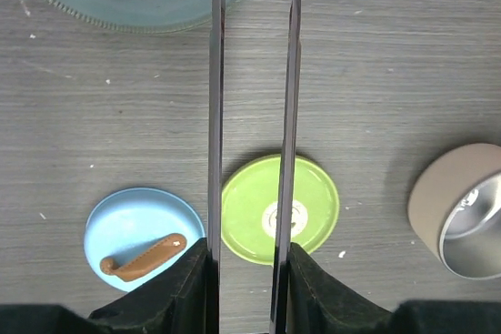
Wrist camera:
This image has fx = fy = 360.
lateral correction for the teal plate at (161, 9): Left
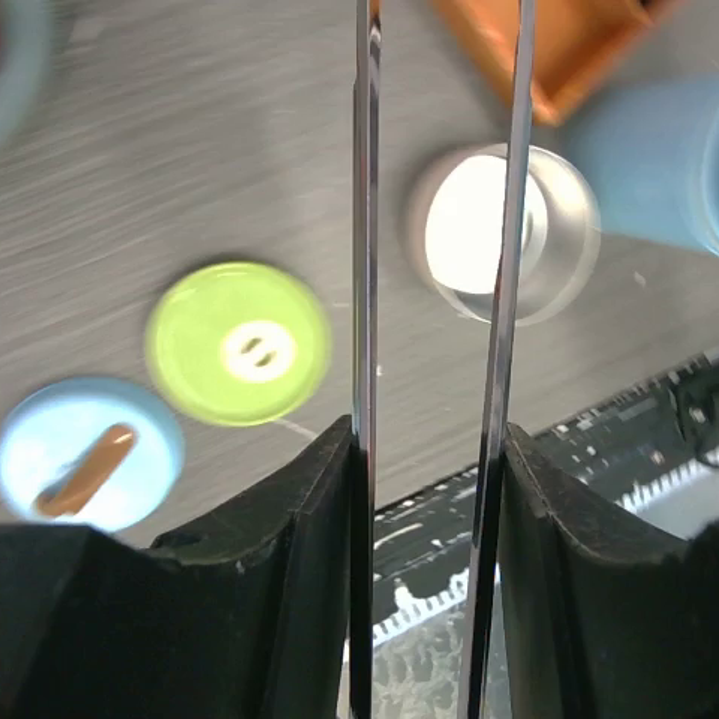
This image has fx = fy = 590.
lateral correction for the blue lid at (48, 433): Left
